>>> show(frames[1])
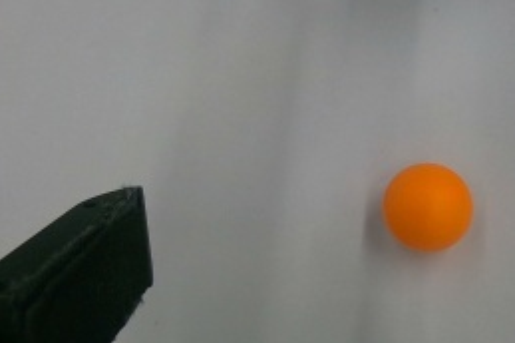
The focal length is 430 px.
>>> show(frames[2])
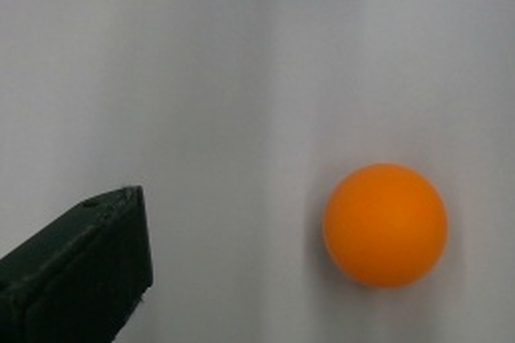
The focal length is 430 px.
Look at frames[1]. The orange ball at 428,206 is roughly 39 mm across.
